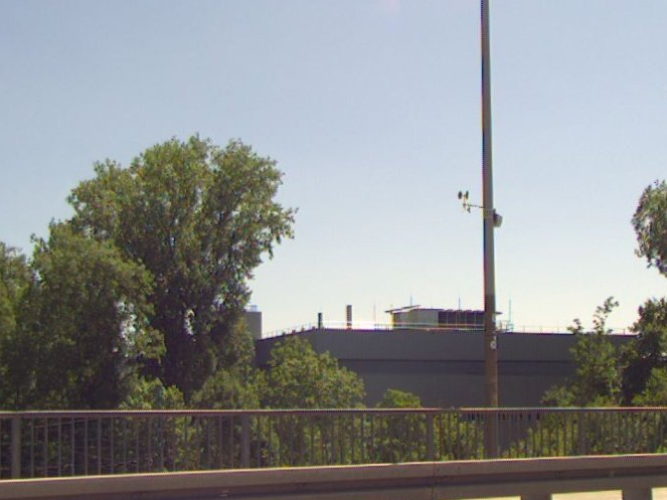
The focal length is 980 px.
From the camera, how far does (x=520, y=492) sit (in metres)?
8.77

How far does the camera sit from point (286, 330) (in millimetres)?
68457

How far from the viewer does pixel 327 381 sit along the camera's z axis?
63.1 m

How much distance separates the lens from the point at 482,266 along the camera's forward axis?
12794mm

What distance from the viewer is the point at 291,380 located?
63485 millimetres

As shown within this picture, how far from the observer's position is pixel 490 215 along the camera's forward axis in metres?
13.0

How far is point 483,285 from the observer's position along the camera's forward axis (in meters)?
12.7

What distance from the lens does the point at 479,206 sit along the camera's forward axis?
42.2 ft

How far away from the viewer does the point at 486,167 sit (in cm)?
1302
